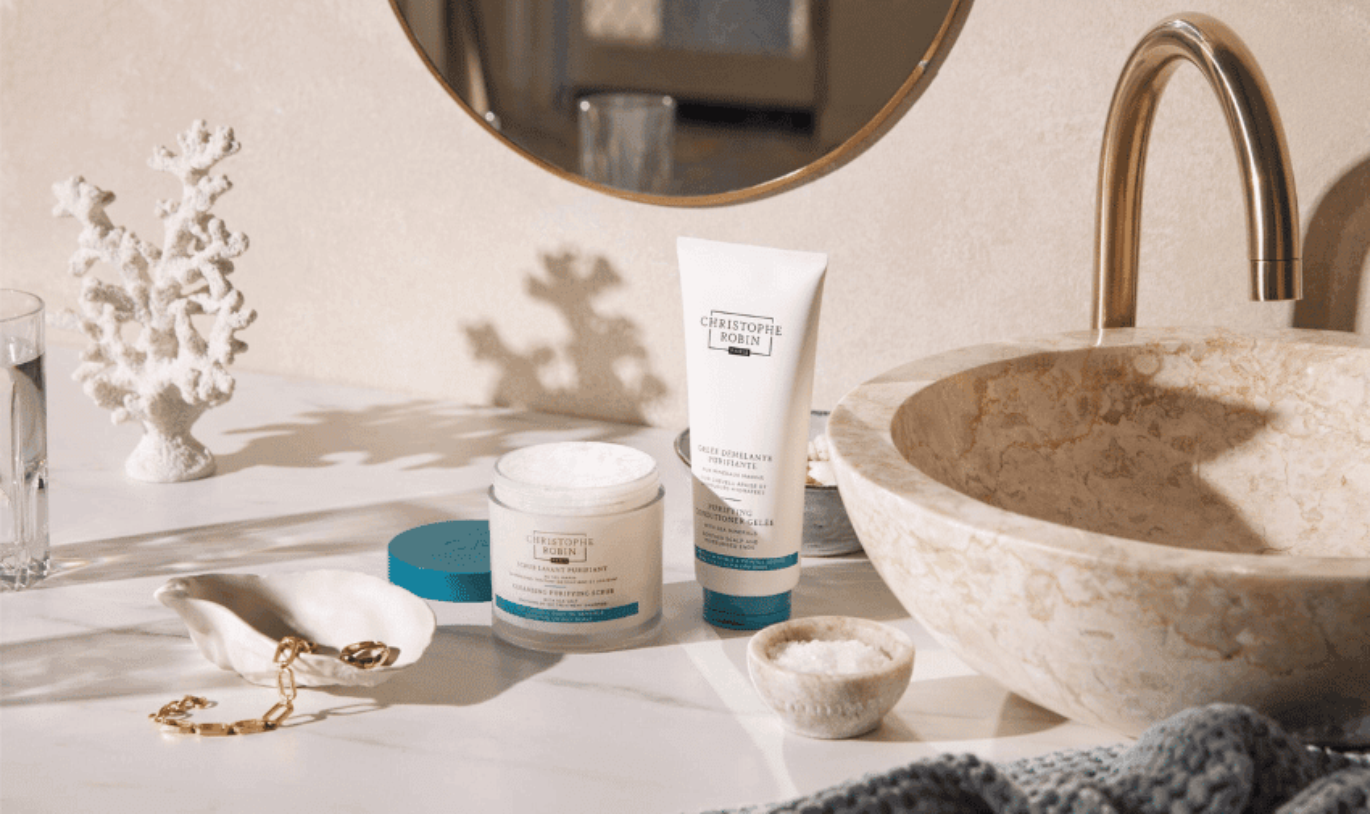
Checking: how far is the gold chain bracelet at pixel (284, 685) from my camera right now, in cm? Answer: 93.4 cm
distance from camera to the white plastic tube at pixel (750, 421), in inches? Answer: 38.9 in
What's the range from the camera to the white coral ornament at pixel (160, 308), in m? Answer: 1.222 m
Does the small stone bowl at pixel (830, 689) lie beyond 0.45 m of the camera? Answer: Yes
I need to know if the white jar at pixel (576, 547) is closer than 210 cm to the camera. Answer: Yes
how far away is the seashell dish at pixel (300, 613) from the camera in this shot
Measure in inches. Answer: 39.1 in
